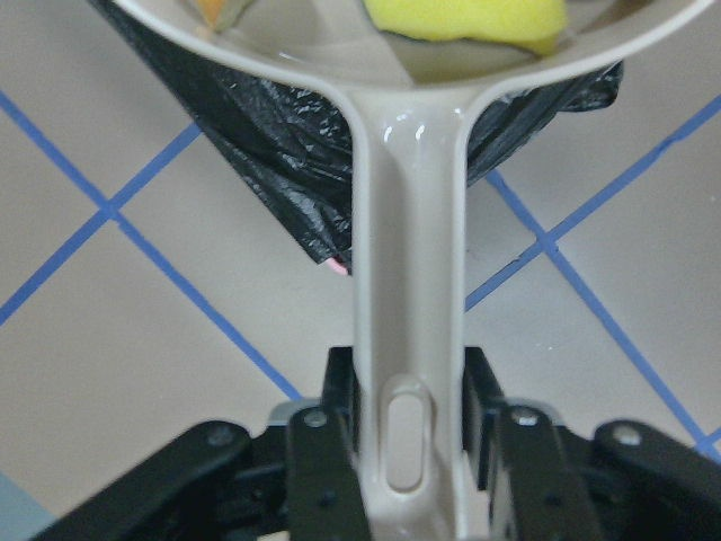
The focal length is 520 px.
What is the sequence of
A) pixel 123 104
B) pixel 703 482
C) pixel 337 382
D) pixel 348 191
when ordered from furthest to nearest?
pixel 123 104, pixel 348 191, pixel 337 382, pixel 703 482

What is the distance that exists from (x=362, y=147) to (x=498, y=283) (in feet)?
0.91

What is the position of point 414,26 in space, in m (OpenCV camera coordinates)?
(0.016, -0.080, 0.171)

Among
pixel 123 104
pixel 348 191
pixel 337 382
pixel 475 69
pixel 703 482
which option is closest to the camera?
pixel 703 482

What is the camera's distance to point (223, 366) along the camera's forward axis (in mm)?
412

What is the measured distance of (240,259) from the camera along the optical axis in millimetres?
397

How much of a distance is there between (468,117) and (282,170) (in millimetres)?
166

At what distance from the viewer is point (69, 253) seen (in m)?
0.40

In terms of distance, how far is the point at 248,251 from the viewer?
396 mm

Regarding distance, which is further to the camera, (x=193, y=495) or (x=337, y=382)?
(x=337, y=382)

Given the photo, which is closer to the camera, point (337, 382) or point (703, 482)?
point (703, 482)

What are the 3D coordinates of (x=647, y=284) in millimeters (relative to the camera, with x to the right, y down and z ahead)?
(216, 12, 399)

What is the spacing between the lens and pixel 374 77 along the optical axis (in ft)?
0.57

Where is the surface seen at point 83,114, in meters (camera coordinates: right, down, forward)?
(-0.204, -0.112, 0.376)

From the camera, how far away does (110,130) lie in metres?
0.38

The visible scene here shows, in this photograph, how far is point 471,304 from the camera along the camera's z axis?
1.318 feet

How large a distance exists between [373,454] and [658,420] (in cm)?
36.6

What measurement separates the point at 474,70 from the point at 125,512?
0.16 metres

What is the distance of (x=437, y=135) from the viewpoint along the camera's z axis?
0.14 m

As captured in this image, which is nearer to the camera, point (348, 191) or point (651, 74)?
point (348, 191)

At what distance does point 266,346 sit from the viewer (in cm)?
40.8

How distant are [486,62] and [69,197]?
33.8 cm

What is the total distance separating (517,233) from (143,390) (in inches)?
12.53
